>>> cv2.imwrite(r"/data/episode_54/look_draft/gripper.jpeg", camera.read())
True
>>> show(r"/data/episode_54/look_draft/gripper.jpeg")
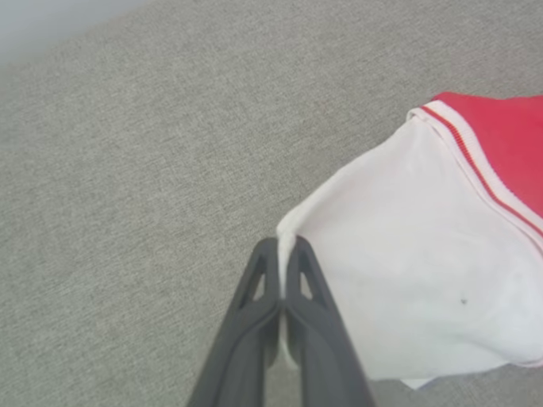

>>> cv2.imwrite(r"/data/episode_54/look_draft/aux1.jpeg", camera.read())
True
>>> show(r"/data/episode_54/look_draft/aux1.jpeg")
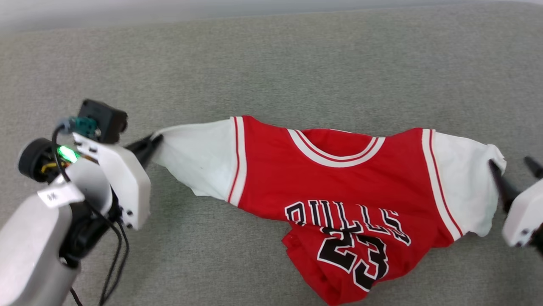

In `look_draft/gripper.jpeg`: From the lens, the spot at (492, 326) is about fourteen centimetres away.
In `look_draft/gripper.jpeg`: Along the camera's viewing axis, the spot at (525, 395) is sixteen centimetres out.
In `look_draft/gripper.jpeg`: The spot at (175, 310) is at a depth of nineteen centimetres.
